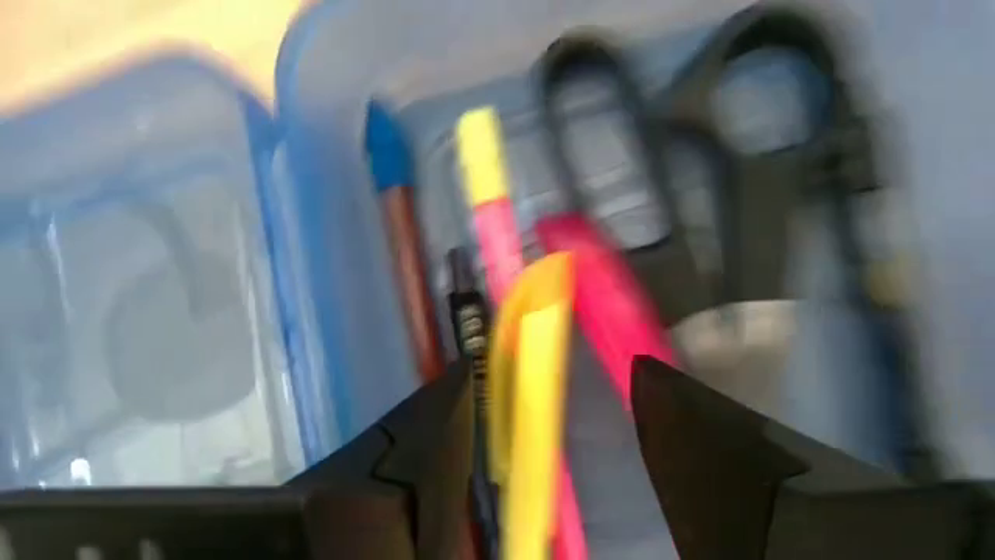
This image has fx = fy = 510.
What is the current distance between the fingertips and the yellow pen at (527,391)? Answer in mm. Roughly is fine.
7
